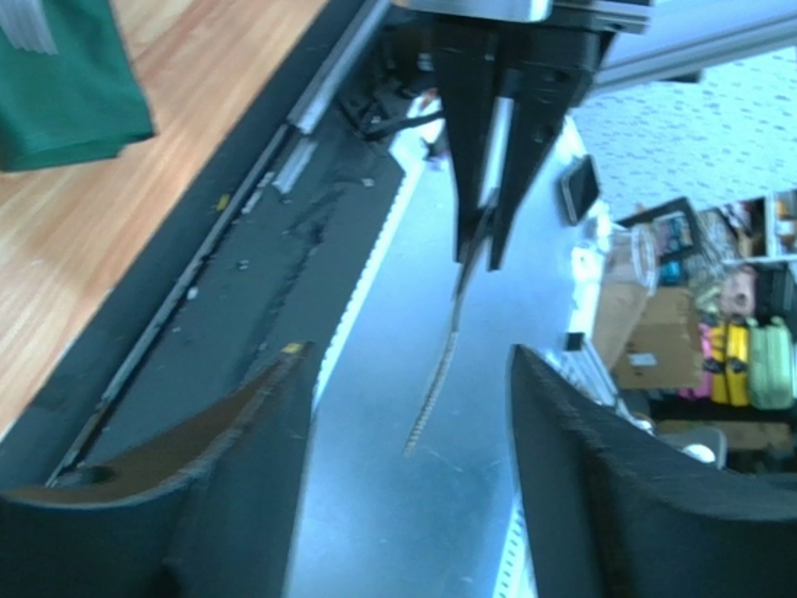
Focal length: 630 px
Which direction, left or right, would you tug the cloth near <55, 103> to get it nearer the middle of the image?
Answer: right
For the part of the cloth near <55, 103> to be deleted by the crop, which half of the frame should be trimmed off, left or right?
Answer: left
